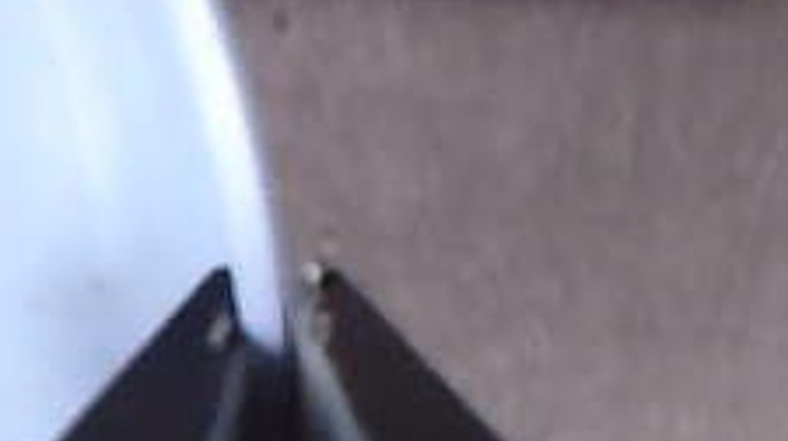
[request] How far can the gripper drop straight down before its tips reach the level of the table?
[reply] around 236 mm
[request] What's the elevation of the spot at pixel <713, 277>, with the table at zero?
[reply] around 0 mm
